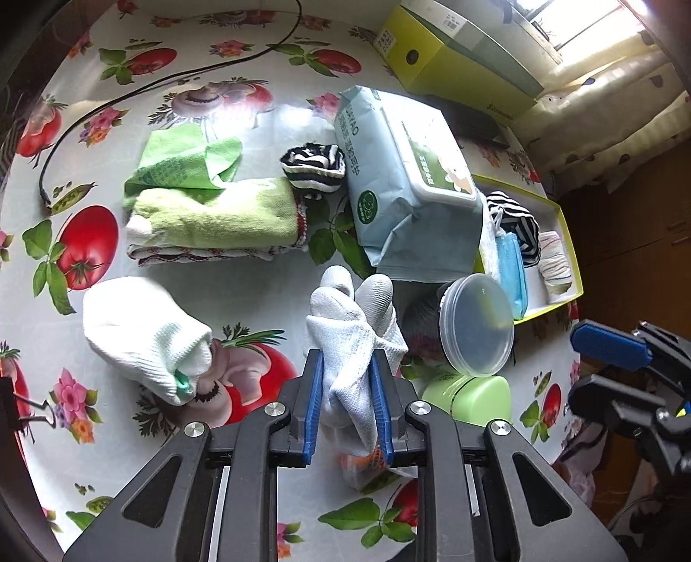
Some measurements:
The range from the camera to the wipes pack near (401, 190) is sixteen centimetres.
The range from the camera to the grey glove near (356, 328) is twelve centimetres.
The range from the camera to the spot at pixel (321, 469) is sixteen centimetres.
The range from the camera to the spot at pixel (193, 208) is twelve centimetres.
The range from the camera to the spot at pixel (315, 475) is sixteen centimetres.
